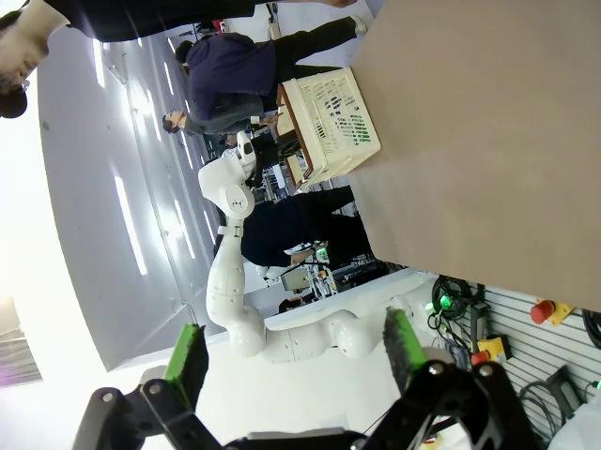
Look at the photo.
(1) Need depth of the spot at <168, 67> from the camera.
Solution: 564.3 centimeters
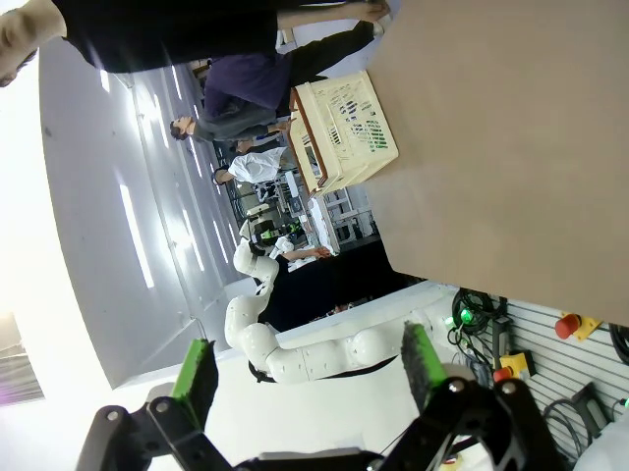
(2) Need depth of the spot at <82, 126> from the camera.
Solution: 241.5 centimeters
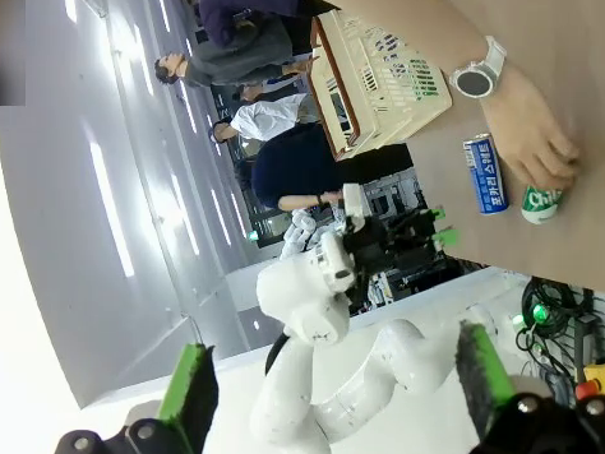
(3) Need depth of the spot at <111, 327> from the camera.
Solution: 271.3 centimeters
